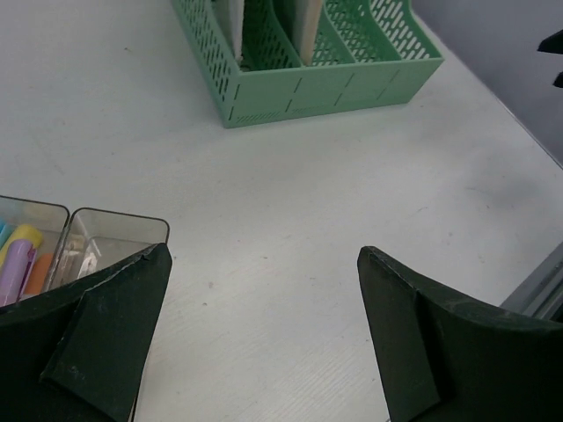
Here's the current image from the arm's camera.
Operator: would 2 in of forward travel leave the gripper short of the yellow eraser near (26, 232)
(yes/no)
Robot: Yes.
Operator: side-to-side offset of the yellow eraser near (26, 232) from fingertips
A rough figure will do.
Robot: Close to 21 cm to the left.
